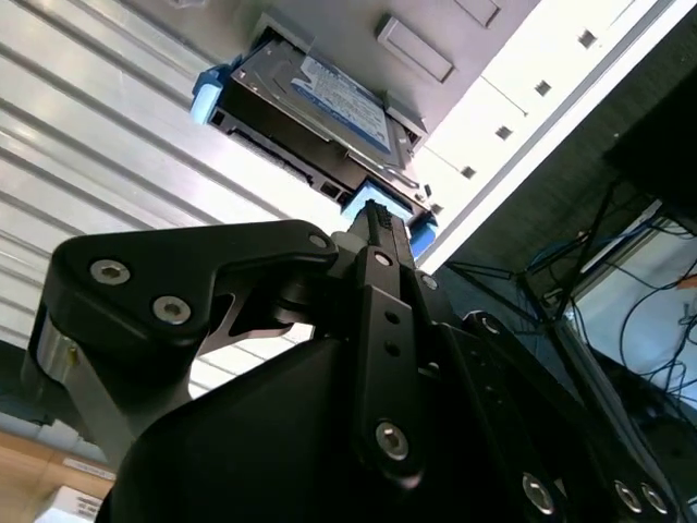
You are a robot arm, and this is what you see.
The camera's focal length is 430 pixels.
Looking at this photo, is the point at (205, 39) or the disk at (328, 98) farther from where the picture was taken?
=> point at (205, 39)
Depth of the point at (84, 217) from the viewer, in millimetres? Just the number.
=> 370
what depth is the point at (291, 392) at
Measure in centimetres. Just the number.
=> 7.5
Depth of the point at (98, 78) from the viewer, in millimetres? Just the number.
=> 309
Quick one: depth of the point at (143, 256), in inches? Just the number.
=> 3.3
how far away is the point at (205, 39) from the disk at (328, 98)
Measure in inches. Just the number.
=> 5.2
